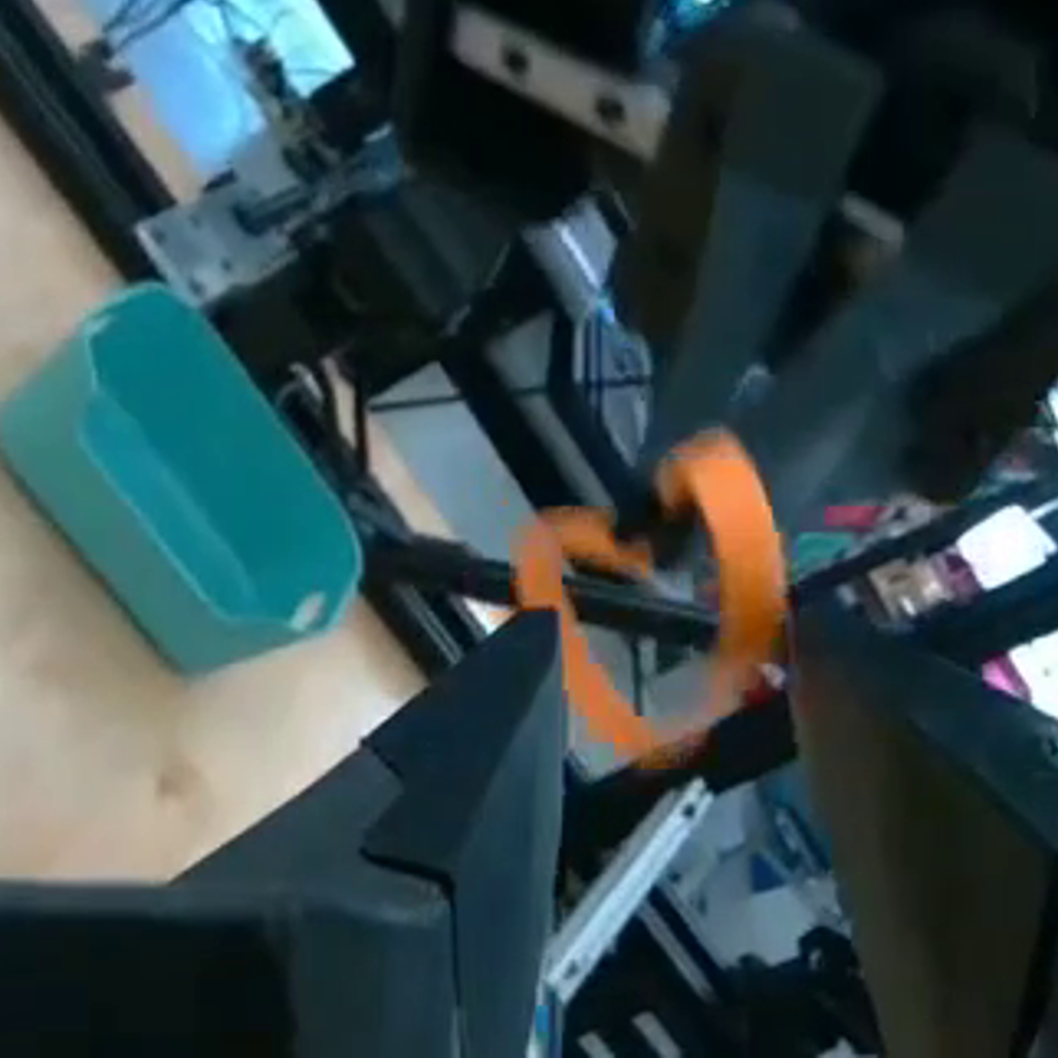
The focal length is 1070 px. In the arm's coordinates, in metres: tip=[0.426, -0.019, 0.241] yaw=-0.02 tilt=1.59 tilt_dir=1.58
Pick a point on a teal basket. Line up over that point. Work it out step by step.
Teal basket: pixel (156, 461)
Going straight down, the gripper lands at: (669, 663)
Offset right in the image ~ -0.026 m
Offset up in the image ~ 0.362 m
Image right, in the arm's axes = (cos(yaw), sin(yaw)) = (cos(-0.02), sin(-0.02)) = (1.000, -0.020)
Image up, in the arm's axes = (-sin(yaw), cos(yaw)) = (0.020, 1.000)
Move = offset right * image right + offset up * image up = -0.026 * (1.000, -0.020) + 0.362 * (0.020, 1.000) = (-0.019, 0.363) m
Goal = tip + move = (0.426, -0.019) + (-0.019, 0.363) = (0.407, 0.344) m
Distance to move = sqrt((-0.019)**2 + 0.363**2) = 0.363 m
Lined up before the move (within 0.02 m)? 0.363 >= 0.02, so no
